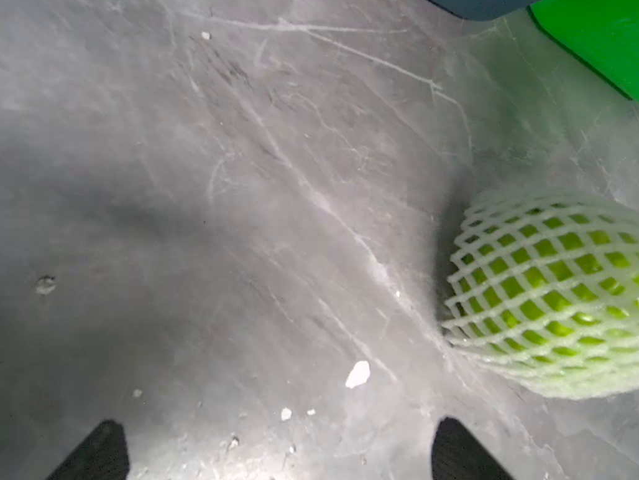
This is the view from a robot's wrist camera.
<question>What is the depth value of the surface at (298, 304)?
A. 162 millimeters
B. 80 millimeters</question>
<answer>A</answer>
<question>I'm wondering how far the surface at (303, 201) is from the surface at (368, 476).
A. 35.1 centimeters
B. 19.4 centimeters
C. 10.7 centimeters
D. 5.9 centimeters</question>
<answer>C</answer>
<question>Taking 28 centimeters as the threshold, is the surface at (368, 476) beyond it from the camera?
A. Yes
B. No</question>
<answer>B</answer>
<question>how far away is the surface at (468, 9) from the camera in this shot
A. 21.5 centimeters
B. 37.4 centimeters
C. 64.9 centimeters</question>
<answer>A</answer>
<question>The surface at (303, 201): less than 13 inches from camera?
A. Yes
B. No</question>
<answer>A</answer>
